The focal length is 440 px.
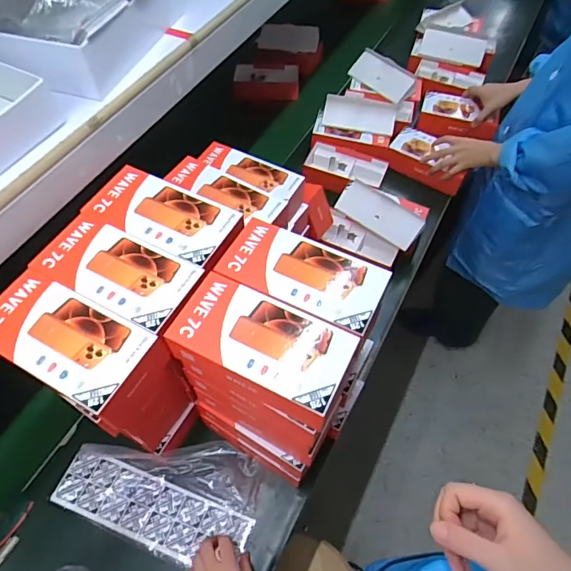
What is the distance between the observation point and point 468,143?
986 millimetres

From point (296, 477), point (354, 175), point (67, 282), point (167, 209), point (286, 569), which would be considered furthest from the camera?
point (354, 175)

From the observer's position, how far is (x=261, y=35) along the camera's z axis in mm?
1271

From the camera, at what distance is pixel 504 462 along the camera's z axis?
4.637 ft

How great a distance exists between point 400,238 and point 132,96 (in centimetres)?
55.2

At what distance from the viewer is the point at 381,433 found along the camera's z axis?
144.3 cm

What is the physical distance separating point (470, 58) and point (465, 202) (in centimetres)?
44.9

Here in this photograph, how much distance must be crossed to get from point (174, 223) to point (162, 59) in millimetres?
245

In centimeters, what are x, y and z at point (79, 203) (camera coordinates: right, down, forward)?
(-25.7, -10.2, 55.0)

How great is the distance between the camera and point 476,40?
4.315 feet

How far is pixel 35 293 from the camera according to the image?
0.48 metres

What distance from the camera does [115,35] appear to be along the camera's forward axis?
0.54 m

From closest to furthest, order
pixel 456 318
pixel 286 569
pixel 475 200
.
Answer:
pixel 286 569 → pixel 475 200 → pixel 456 318

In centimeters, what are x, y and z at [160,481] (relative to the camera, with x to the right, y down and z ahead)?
(-19.6, 30.6, 69.0)

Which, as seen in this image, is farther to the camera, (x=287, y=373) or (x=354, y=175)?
(x=354, y=175)

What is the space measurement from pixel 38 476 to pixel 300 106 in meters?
1.08

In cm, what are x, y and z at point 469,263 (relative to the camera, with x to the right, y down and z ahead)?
(50.9, -6.1, 122.1)

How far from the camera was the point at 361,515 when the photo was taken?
131.8 cm

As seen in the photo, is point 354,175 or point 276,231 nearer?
point 276,231

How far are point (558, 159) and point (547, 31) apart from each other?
5.839 ft

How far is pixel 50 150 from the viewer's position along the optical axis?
502 millimetres

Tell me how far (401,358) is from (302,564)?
84.9 cm

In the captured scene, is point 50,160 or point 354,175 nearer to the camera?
point 50,160
